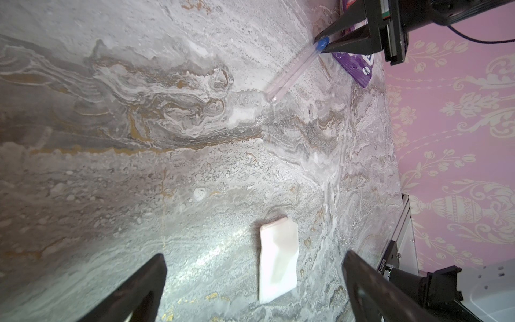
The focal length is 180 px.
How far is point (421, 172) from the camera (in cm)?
55.7
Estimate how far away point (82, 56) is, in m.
0.109
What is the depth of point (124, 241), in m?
0.118
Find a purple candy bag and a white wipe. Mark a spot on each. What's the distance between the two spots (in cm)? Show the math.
Purple candy bag: at (358, 64), depth ≈ 33.6 cm
White wipe: at (279, 233), depth ≈ 19.7 cm
Offset across the image ≈ 29.2 cm
Depth offset = 33.6 − 19.7 = 13.9 cm
Distance = √(offset across the image² + depth offset²) = √(29.2² + 13.9²) = 32.3 cm
